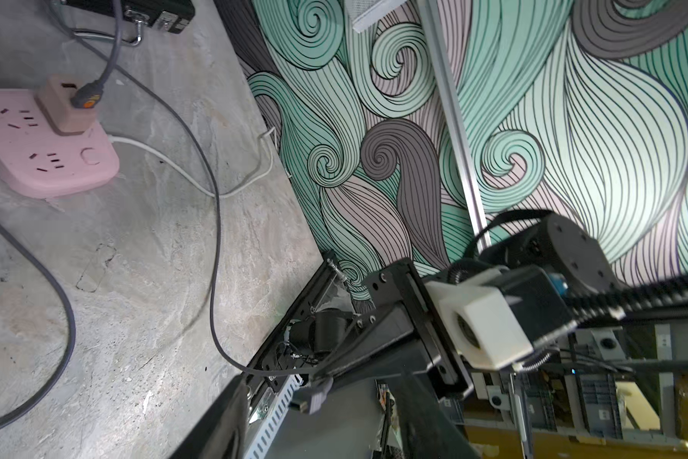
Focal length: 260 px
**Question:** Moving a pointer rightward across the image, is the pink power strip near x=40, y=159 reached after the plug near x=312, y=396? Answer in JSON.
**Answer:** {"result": "no"}

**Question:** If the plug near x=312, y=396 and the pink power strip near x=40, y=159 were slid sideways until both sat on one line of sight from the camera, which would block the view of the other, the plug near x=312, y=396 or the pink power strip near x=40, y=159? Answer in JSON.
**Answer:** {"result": "the plug"}

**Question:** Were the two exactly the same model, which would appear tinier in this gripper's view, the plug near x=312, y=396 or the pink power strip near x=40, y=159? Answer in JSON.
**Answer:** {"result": "the pink power strip"}

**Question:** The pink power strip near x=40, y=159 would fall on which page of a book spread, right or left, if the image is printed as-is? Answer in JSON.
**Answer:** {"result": "left"}

